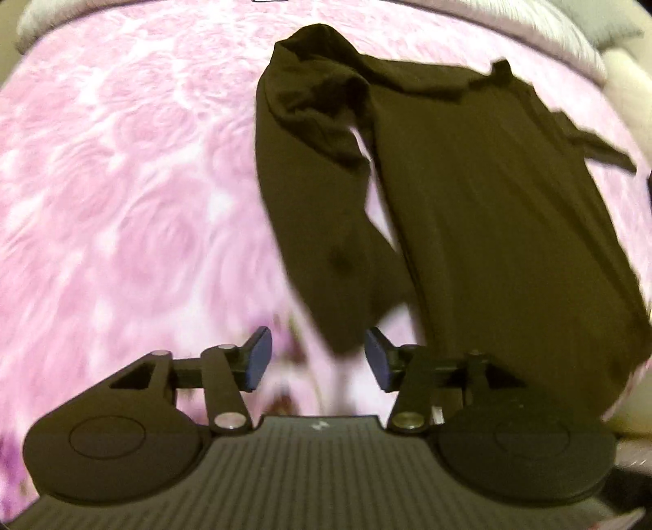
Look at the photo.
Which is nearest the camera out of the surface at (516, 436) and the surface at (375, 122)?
the surface at (516, 436)

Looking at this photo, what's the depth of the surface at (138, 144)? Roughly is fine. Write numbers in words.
twenty-six centimetres

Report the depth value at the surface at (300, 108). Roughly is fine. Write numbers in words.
twenty-nine centimetres

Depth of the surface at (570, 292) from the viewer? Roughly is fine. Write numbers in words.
twenty-seven centimetres

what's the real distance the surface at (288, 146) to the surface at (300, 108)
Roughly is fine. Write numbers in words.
five centimetres

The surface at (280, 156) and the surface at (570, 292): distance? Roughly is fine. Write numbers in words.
thirty-six centimetres

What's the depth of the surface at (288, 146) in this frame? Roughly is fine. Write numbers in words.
twenty-seven centimetres

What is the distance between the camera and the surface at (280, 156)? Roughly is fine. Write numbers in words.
twenty-seven centimetres

